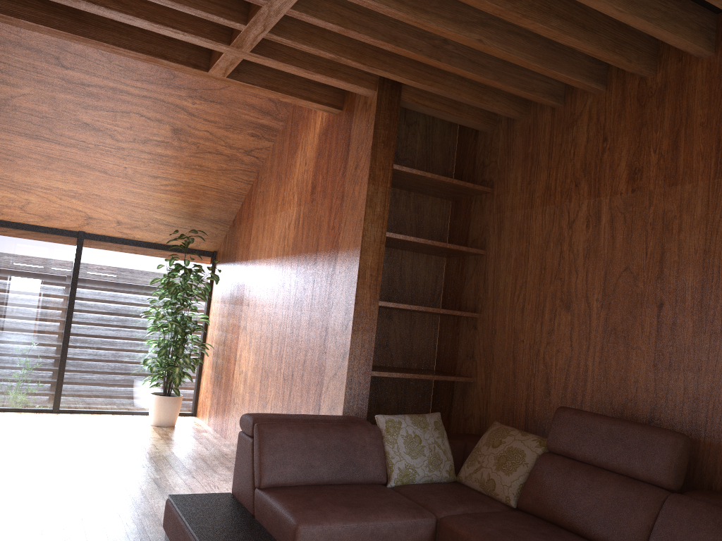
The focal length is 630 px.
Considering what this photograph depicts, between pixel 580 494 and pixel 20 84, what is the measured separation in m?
4.09

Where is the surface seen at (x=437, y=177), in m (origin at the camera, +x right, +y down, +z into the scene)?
(0.38, -0.55, 3.57)

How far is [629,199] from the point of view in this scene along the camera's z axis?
2.87 meters

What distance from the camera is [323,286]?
3675 mm

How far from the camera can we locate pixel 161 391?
5.72 m

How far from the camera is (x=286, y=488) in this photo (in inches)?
103

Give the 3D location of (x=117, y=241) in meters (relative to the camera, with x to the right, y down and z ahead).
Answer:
(-2.25, -0.29, 5.55)

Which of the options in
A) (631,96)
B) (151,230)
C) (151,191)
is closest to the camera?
(631,96)

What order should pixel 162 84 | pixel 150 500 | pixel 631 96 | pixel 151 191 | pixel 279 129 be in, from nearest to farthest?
pixel 631 96 < pixel 150 500 < pixel 162 84 < pixel 279 129 < pixel 151 191

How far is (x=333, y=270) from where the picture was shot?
359 cm

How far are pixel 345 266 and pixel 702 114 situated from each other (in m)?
1.85

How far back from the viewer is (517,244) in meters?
3.50

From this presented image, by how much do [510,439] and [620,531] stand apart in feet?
2.35

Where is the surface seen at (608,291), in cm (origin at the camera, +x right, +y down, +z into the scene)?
(110, 8, 290)

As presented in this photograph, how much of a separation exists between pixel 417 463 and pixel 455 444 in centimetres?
39

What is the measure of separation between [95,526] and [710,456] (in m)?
2.60

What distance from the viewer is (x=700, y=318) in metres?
2.49

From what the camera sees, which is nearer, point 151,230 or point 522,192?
point 522,192

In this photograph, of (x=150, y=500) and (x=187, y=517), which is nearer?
(x=187, y=517)

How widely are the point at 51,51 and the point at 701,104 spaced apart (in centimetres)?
368

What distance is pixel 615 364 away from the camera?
2.82 m

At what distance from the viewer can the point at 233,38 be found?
298 centimetres

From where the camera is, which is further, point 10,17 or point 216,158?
point 216,158
